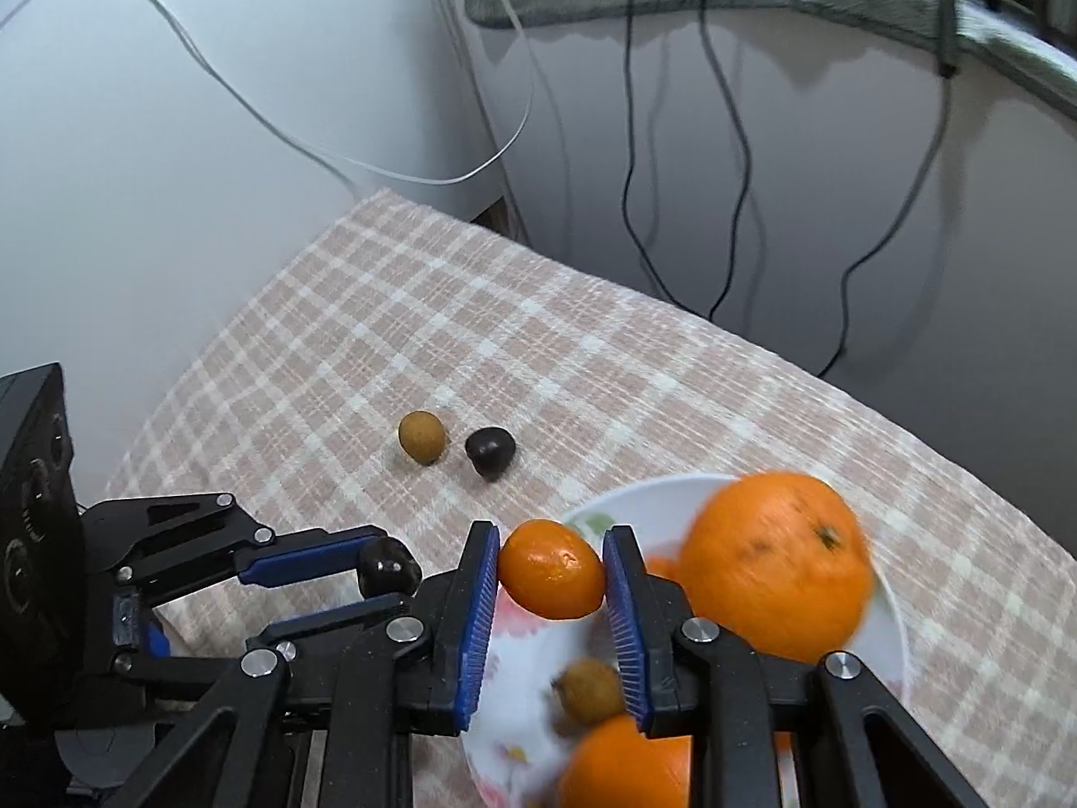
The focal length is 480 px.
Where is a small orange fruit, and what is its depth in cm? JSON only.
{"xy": [549, 570], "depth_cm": 11.8}
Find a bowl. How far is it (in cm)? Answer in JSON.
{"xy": [518, 743], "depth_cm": 16.0}
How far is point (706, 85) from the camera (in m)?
0.30
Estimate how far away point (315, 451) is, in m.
0.28
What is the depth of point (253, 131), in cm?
30.8
